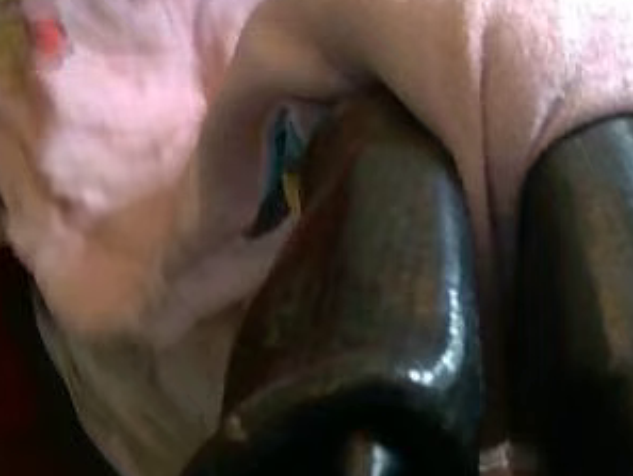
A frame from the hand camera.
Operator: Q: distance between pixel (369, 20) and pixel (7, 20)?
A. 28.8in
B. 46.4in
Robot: A
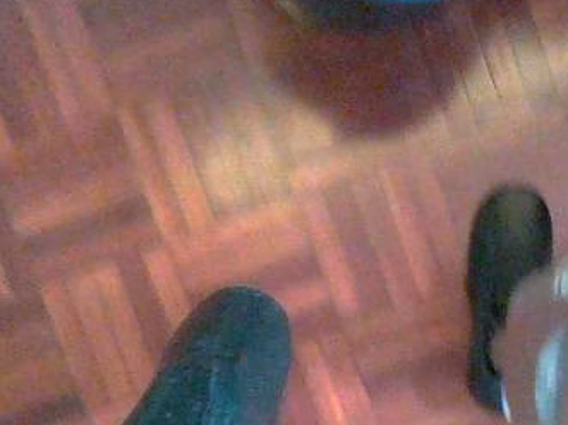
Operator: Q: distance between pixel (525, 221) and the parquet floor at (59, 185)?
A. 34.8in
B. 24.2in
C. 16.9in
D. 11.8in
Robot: C
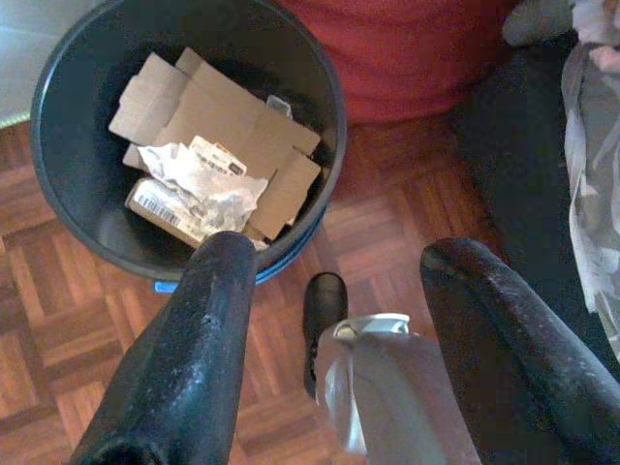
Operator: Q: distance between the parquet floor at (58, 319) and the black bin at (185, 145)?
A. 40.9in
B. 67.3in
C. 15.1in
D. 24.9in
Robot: C
